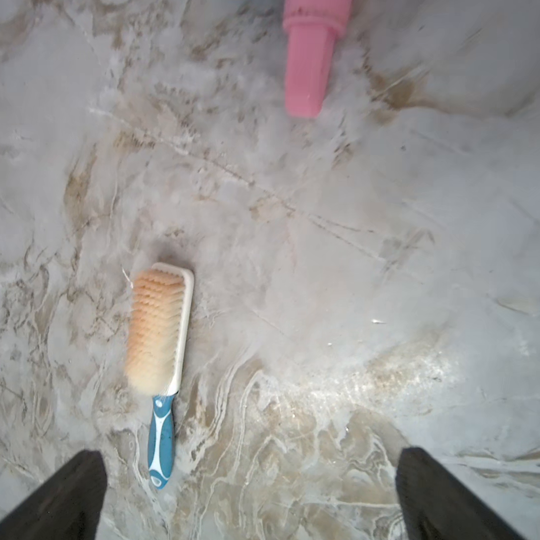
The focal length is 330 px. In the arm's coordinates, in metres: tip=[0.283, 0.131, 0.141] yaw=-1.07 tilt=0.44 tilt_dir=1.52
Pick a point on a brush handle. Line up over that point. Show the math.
Brush handle: pixel (162, 420)
Going straight down, the gripper lands at: (331, 315)
Error right in the picture ≈ -0.126 m
Error up in the picture ≈ -0.097 m
Picture right, in the arm's axes = (cos(yaw), sin(yaw)) = (cos(-1.07), sin(-1.07)) = (0.480, -0.877)
Picture up, in the arm's axes = (-sin(yaw), cos(yaw)) = (0.877, 0.480)
Move = error right * picture right + error up * picture up = -0.126 * (0.480, -0.877) + (-0.097) * (0.877, 0.480) = (-0.146, 0.064) m
New position = tip + move = (0.283, 0.131) + (-0.146, 0.064) = (0.137, 0.195) m
Distance to move = sqrt((-0.146)^2 + 0.064^2) = 0.159 m
Lined up already (within 0.02 m)? 0.159 >= 0.02, so no
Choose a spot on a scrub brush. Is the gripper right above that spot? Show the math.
Scrub brush: pixel (165, 284)
Going straight down, the gripper lands at: (331, 315)
Error right in the picture ≈ -0.105 m
Error up in the picture ≈ 0.014 m
Picture right, in the arm's axes = (cos(yaw), sin(yaw)) = (cos(-1.07), sin(-1.07)) = (0.480, -0.877)
Picture up, in the arm's axes = (-sin(yaw), cos(yaw)) = (0.877, 0.480)
Move = error right * picture right + error up * picture up = -0.105 * (0.480, -0.877) + 0.014 * (0.877, 0.480) = (-0.038, 0.099) m
New position = tip + move = (0.283, 0.131) + (-0.038, 0.099) = (0.245, 0.230) m
Distance to move = sqrt((-0.038)^2 + 0.099^2) = 0.106 m
Lined up (within 0.02 m)? 0.106 >= 0.02, so no
